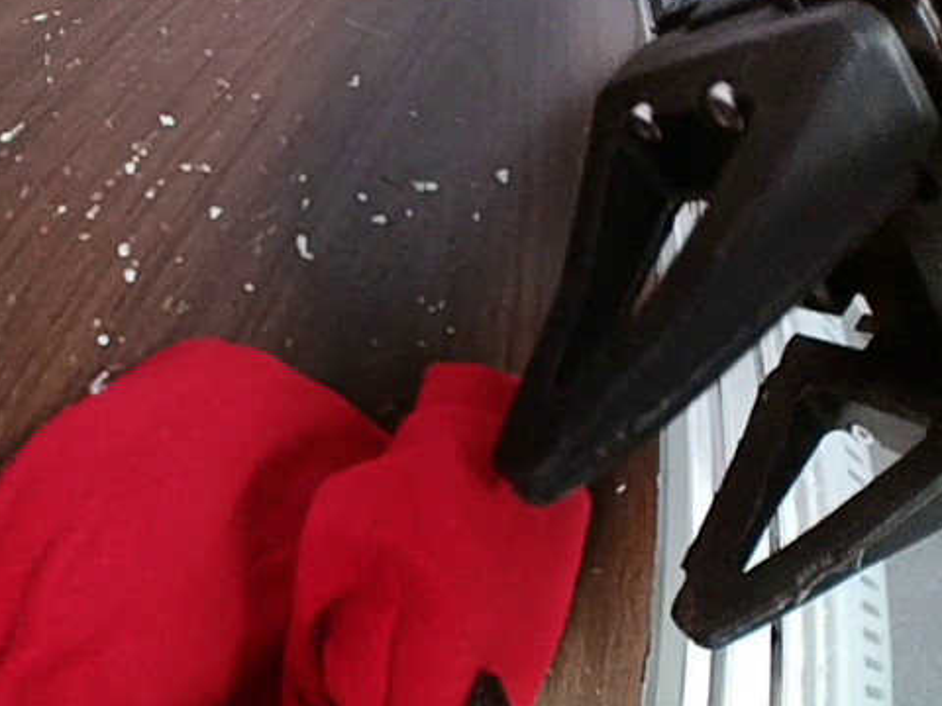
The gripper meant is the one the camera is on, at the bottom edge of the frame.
### Please report the left/right offset of the red sock at (128, 587) from the gripper. Measure in meters. Use signs: + is right.
-0.044

### How much distance separates the camera from the red sock at (128, 587)? Measure in meters.
0.090

### Estimate the vertical offset, in the gripper's own frame, from the end-effector axis to the red sock at (128, 587). Measure in meters. Positive means up.
0.019

